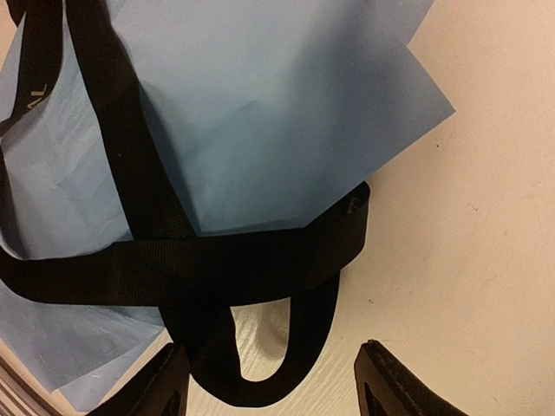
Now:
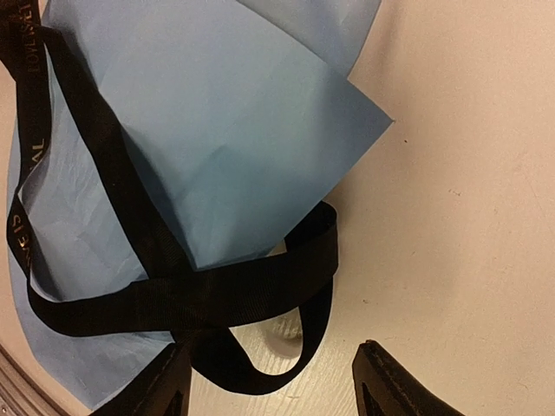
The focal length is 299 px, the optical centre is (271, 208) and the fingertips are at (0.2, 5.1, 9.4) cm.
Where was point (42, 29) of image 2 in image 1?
out of view
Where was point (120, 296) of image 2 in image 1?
[97, 259]
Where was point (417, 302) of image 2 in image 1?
[419, 309]
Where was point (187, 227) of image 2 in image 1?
[196, 189]
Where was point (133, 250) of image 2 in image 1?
[123, 207]
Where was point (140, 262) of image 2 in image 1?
[128, 222]
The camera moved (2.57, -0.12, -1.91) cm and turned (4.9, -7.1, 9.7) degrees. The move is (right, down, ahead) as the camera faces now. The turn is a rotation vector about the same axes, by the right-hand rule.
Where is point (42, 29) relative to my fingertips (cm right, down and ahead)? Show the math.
Same point in image 1: out of view, so can't triangulate
Depth by eye ≈ 14.0 cm
Right of the camera ≈ -16.1 cm
Down from the camera ≈ -12.5 cm
From the fingertips = (right, down, depth) - fingertips = (-16.1, -12.5, 14.0) - (0.2, 5.1, 9.4) = (-16.3, -17.6, 4.6) cm
Between the fingers? no
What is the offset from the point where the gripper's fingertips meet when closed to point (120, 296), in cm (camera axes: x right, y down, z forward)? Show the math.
Same point in image 1: (97, 259)
Lens distortion: too large to triangulate
Depth by eye ≈ 13.4 cm
Right of the camera ≈ -7.7 cm
Down from the camera ≈ 4.5 cm
From the fingertips = (right, down, depth) - fingertips = (-7.7, 4.5, 13.4) - (0.2, 5.1, 9.4) = (-7.9, -0.6, 4.0) cm
Between the fingers? no
